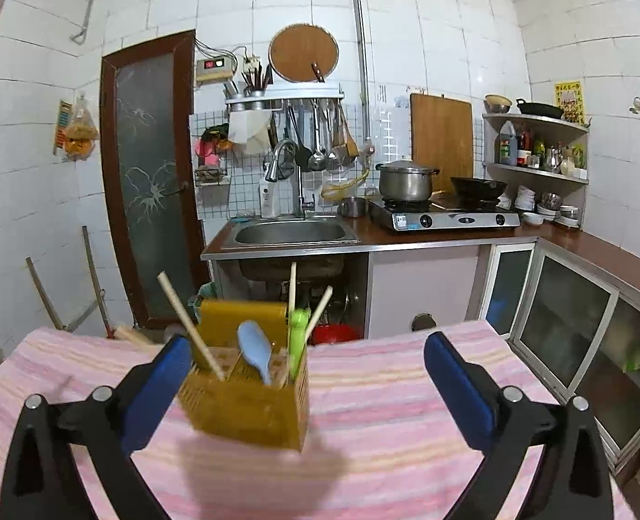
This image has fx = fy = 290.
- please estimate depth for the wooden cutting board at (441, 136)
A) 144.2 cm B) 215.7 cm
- A)
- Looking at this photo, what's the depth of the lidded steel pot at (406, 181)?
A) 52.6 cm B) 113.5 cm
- B)
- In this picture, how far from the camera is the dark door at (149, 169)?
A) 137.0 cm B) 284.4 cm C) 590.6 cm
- A)
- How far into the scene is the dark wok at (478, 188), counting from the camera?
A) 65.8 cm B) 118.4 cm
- B)
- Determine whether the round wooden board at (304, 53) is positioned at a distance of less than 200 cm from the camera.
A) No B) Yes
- B)
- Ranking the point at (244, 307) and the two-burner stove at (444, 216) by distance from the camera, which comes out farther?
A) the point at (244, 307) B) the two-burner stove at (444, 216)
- B)
